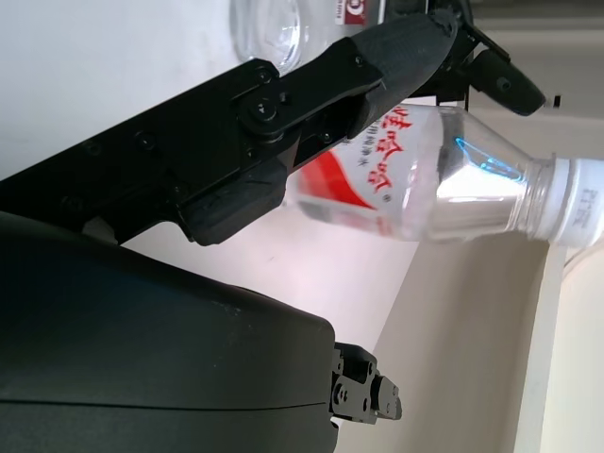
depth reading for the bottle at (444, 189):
12.9 cm
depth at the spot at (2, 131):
11.3 cm
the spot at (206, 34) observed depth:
17.1 cm
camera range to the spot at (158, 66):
15.4 cm
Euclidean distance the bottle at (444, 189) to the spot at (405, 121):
2.8 cm
